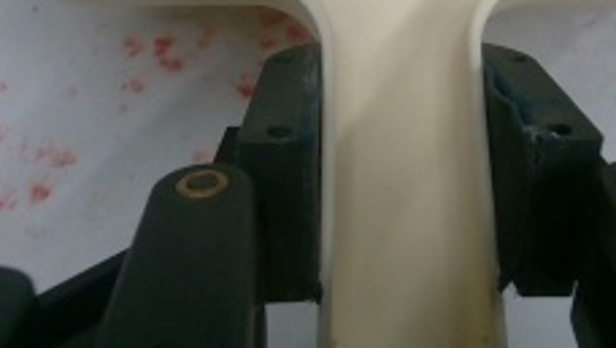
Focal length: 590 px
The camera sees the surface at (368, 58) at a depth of 10 centimetres.
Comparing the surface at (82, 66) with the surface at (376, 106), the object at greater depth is the surface at (82, 66).
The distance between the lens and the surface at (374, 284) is 9 centimetres.
